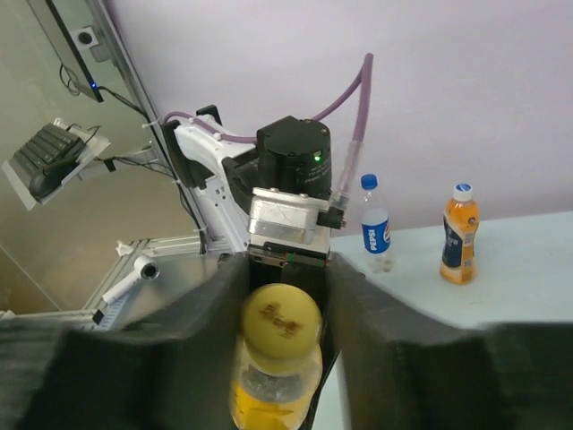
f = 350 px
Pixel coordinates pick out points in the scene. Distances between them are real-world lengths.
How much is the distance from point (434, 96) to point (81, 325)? Approx. 96.3 cm.
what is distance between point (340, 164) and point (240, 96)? Approx. 28.6 cm.
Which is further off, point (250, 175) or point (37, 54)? Point (37, 54).
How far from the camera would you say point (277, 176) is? Approx. 29.2 cm.
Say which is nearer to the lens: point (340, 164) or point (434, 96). Point (434, 96).
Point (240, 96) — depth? Approx. 79.0 cm.
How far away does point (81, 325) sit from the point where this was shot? Approx. 82.9 cm.
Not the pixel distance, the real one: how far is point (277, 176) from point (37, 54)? Approx. 90.2 cm.
